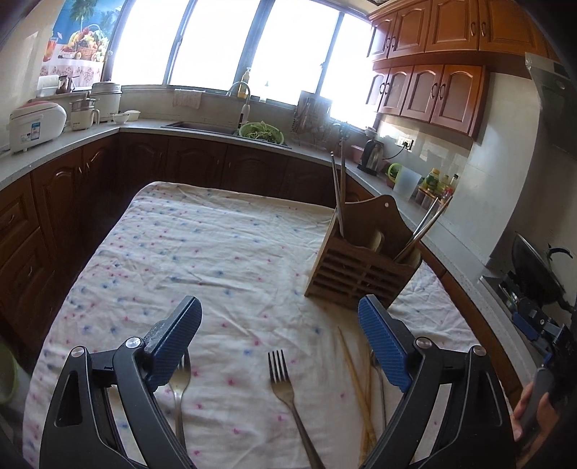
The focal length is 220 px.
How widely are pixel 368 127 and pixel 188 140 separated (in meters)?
1.559

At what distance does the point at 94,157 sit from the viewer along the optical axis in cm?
81.8

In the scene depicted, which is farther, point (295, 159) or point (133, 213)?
point (295, 159)

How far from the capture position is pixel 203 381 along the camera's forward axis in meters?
0.192

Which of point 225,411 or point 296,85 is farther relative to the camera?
point 296,85

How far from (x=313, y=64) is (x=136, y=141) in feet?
5.095

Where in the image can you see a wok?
(537, 267)

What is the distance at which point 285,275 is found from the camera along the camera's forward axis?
38.2 cm

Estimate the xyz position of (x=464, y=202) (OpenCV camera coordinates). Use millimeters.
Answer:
(859, -159, 745)

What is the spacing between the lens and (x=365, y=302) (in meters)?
0.104

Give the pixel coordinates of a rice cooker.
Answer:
[34, 125]

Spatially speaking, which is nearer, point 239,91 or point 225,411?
point 225,411

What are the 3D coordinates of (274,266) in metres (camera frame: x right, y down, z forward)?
(-0.005, 0.052, 0.396)

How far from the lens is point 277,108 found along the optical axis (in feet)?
5.037

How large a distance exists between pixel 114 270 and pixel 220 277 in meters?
0.172

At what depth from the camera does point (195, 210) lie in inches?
18.86

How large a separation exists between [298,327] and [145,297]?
0.216 m

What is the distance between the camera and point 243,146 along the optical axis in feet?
3.818

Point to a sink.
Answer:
(202, 126)

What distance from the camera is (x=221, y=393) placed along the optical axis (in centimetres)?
18.6
